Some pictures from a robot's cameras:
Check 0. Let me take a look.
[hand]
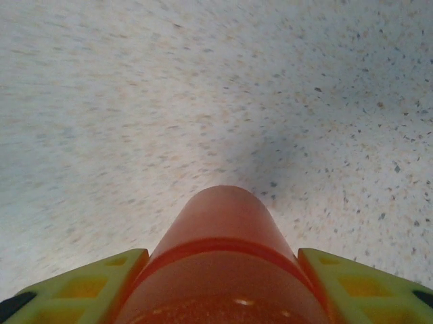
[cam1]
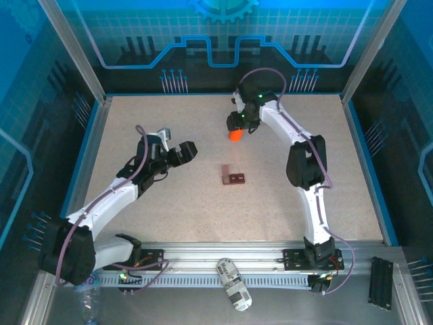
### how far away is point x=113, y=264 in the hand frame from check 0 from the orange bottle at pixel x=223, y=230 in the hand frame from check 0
36 mm

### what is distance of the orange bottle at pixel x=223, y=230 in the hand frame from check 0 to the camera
70 mm

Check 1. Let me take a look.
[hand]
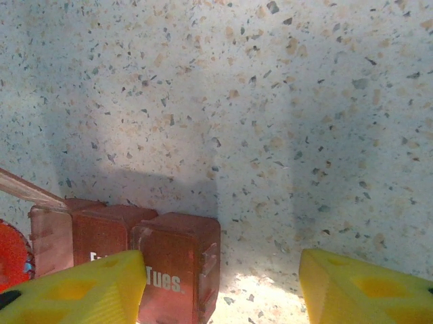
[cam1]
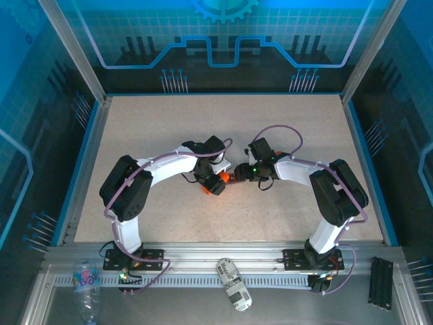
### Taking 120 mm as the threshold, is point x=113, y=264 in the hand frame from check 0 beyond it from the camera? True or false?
False

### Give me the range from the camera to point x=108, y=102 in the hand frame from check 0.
208 mm

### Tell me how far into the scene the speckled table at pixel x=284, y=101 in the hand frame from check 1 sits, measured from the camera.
94 mm

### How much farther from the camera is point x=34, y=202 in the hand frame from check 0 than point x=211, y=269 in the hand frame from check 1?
128 mm

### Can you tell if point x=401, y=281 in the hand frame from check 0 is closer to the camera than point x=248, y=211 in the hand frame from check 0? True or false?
True

